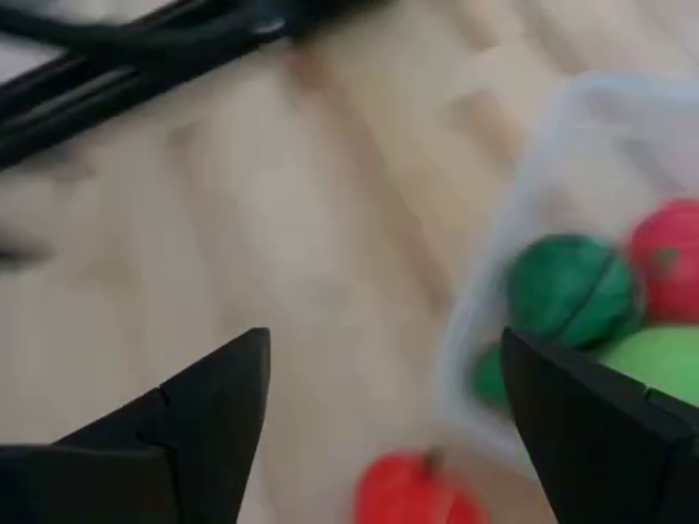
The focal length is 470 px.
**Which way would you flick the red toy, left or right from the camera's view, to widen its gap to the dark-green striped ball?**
Right

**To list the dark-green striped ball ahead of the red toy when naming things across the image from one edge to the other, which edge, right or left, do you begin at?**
Left

